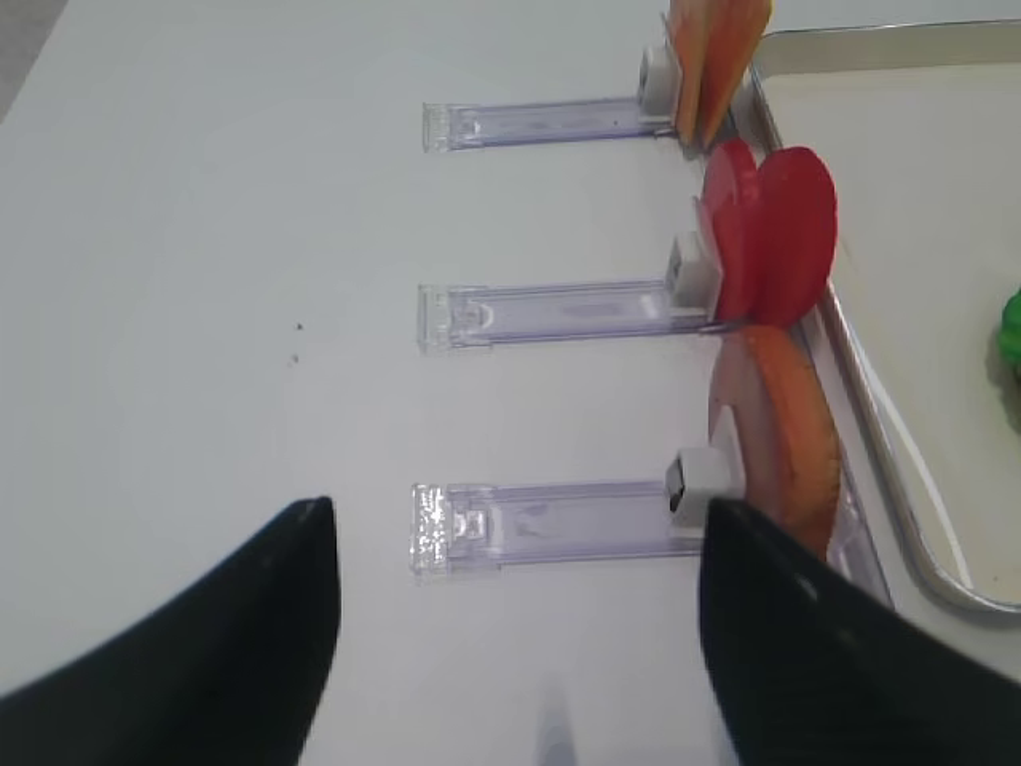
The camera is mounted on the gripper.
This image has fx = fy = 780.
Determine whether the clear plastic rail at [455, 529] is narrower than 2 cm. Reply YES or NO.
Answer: NO
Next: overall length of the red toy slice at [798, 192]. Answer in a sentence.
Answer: End to end, the red toy slice at [798, 192] spans about 7.8 cm.
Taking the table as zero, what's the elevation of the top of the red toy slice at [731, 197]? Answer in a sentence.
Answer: The top of the red toy slice at [731, 197] is 8.0 cm above the table.
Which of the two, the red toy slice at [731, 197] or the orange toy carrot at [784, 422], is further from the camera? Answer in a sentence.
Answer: Of the red toy slice at [731, 197] and the orange toy carrot at [784, 422], the one with the larger depth is the red toy slice.
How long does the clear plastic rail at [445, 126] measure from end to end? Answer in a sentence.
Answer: The overall length of the clear plastic rail at [445, 126] works out to 15.1 cm.
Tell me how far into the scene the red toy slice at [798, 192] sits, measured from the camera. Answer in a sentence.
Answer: In this image, the depth of the red toy slice at [798, 192] is roughly 33.2 cm.
